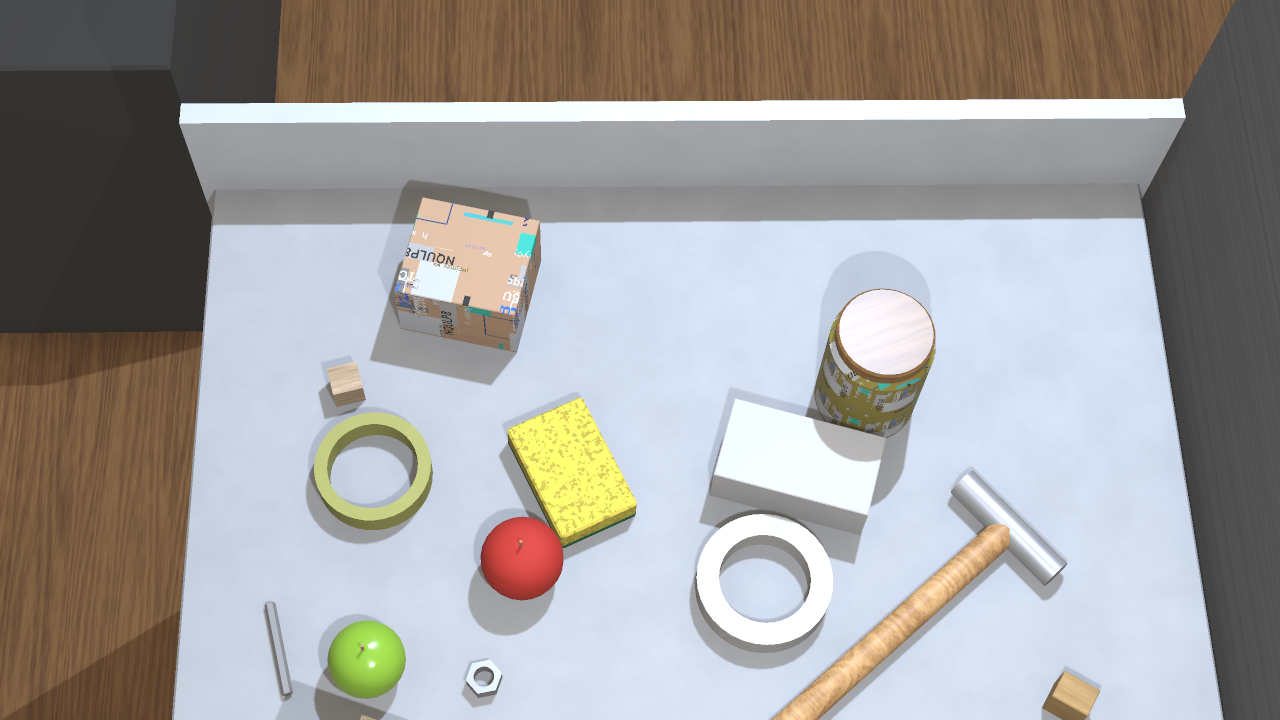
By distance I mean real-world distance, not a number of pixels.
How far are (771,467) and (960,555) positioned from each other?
0.174m

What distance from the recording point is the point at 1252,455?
1.507 metres

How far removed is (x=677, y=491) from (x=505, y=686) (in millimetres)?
222

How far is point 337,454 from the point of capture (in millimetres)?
1619

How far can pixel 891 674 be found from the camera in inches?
61.21

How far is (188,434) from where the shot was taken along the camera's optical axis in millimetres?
2624

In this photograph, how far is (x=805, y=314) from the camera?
1.692 meters

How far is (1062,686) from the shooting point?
1.515m

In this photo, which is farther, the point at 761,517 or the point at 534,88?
the point at 534,88

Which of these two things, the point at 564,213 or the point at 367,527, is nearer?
the point at 367,527

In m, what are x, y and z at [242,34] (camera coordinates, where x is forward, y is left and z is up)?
(2.568, 0.539, 0.441)

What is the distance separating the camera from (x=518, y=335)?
65.09 inches

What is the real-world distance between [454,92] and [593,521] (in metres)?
1.429

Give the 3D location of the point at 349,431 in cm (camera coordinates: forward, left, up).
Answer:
(160.6, 24.6, -6.1)

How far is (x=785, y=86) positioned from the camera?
2897 mm

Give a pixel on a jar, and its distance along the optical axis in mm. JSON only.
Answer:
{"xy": [875, 362], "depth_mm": 1526}

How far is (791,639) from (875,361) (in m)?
0.236
